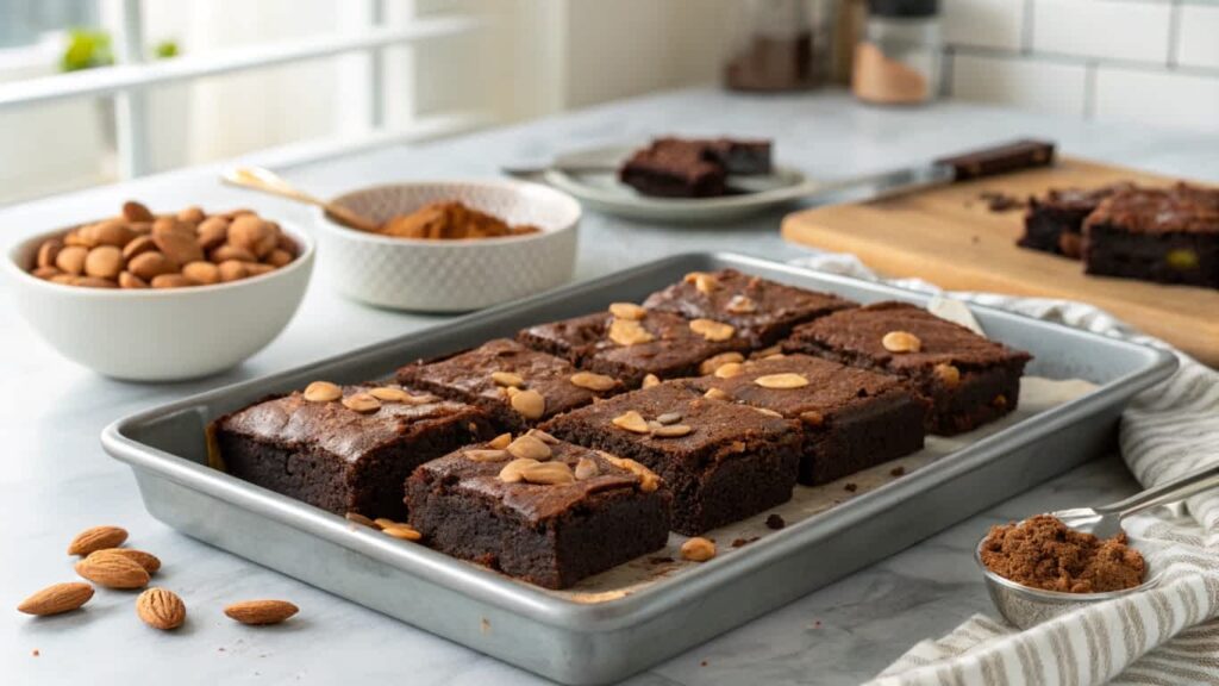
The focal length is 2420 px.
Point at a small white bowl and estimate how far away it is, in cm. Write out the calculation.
Position in the image: (452, 259)
Edge pixels: (320, 256), (574, 237)
Apparent size = √((574 - 320)² + (256 - 237)²) = 255 px
True size ≈ 11.5 cm
Distance = focal length · true size / apparent size = 2420 · 11.5 / 255 = 109.1 cm
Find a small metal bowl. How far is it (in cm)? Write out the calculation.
Position in the image: (1045, 602)
Edge pixels: (992, 597), (1157, 582)
Apparent size = √((1157 - 992)² + (597 - 582)²) = 166 px
True size ≈ 5.5 cm
Distance = focal length · true size / apparent size = 2420 · 5.5 / 166 = 80.2 cm
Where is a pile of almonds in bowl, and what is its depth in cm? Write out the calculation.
Position in the image: (163, 250)
Edge pixels: (35, 260), (295, 243)
Apparent size = √((295 - 35)² + (260 - 243)²) = 261 px
True size ≈ 10.8 cm
Distance = focal length · true size / apparent size = 2420 · 10.8 / 261 = 100.1 cm
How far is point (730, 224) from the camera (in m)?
1.284
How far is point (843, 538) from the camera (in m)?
0.818
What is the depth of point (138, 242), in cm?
99.4
